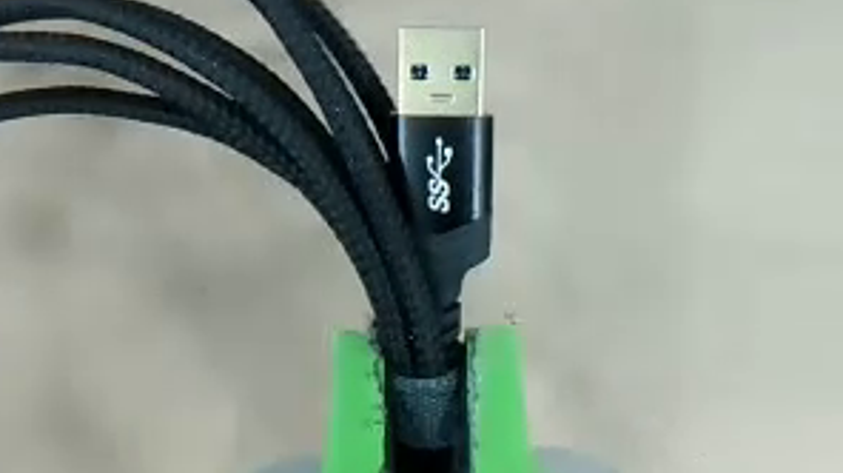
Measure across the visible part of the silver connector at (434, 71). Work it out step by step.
Real span: about 1.1 cm
Edges: (400, 71), (482, 71)
Apparent span = 482 - 400 = 82 px
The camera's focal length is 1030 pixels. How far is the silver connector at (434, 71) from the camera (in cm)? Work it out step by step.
Depth = focal length * real span / apparent span = 1030 * 1.1 / 82 = 13.8 cm
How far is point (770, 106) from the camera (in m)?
0.202
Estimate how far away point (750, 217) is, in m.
0.205
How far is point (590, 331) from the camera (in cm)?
20.7
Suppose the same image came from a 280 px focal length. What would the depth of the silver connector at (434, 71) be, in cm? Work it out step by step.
Depth = focal length * real span / apparent span = 280 * 1.1 / 82 = 3.8 cm
